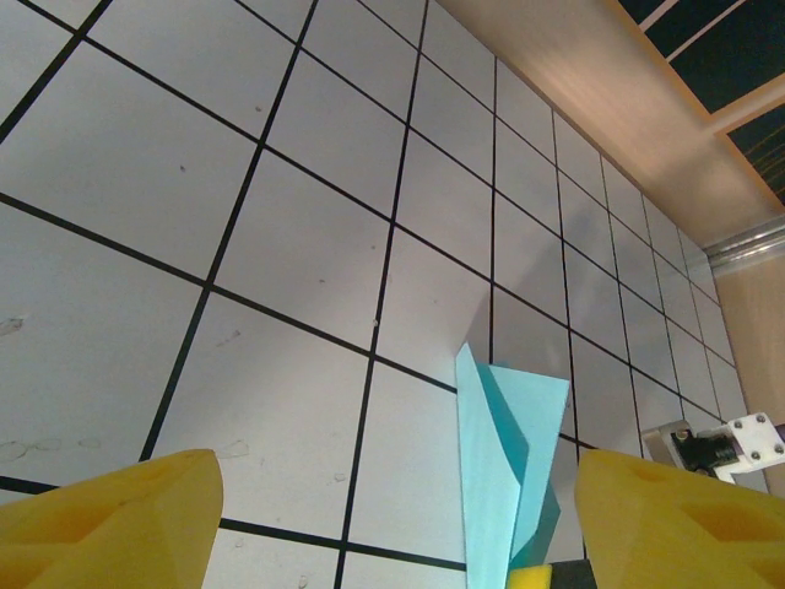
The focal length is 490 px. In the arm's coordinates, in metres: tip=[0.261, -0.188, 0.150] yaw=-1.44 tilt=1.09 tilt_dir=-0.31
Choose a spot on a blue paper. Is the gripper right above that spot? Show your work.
Blue paper: pixel (510, 410)
Going straight down, the gripper lands at: (168, 507)
Offset right in the image ≈ 0.172 m
Offset up in the image ≈ 0.059 m
Image right, in the arm's axes = (cos(yaw), sin(yaw)) = (cos(-1.44), sin(-1.44)) = (0.130, -0.991)
Image up, in the arm's axes = (-sin(yaw), cos(yaw)) = (0.991, 0.130)
Move = offset right × image right + offset up × image up = 0.172 × (0.130, -0.991) + 0.059 × (0.991, 0.130) = (0.081, -0.163) m
Target = tip + move = (0.261, -0.188) + (0.081, -0.163) = (0.342, -0.351) m
Distance to move = √(0.081² + (-0.163)²) = 0.182 m
Lined up (within 0.02 m)? 0.182 ≥ 0.02, so no
